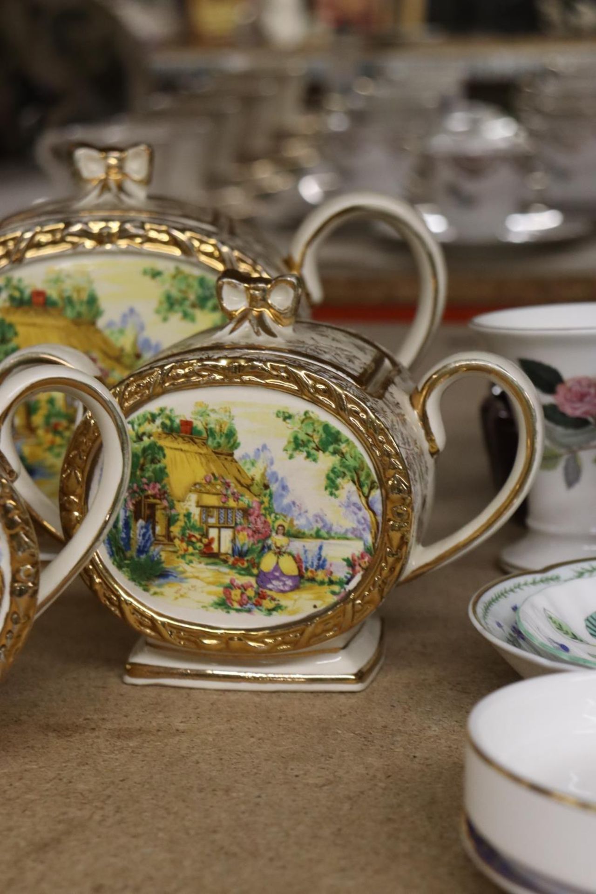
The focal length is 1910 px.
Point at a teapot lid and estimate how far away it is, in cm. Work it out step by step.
Position in the image: (283, 327)
Opposite edges: (222, 311), (401, 365)
Size in the image = √((401 - 222)² + (365 - 311)²) = 187 px
Actual size ≈ 6.0 cm
Depth = focal length · actual size / size in the image = 1910 · 6.0 / 187 = 61.3 cm
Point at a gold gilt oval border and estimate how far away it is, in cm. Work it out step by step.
Position in the image: (290, 385)
Opposite edges: (65, 458), (408, 541)
Size in the image = √((408 - 65)² + (541 - 458)²) = 353 px
Actual size ≈ 11.3 cm
Depth = focal length · actual size / size in the image = 1910 · 11.3 / 353 = 61.1 cm
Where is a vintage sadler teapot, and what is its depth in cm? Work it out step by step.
Position in the image: (278, 495)
Opposite edges: (128, 663), (492, 356)
Size in the image = √((492 - 128)² + (663 - 356)²) = 476 px
Actual size ≈ 15.3 cm
Depth = focal length · actual size / size in the image = 1910 · 15.3 / 476 = 61.4 cm
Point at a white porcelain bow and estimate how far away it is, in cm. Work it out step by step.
Position in the image: (259, 300)
Opposite edges: (217, 294), (298, 305)
Size in the image = √((298 - 217)² + (305 - 294)²) = 82 px
Actual size ≈ 2.6 cm
Depth = focal length · actual size / size in the image = 1910 · 2.6 / 82 = 60.6 cm
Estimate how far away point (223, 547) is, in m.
0.62
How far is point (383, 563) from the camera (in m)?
0.61
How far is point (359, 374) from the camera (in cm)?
61.7
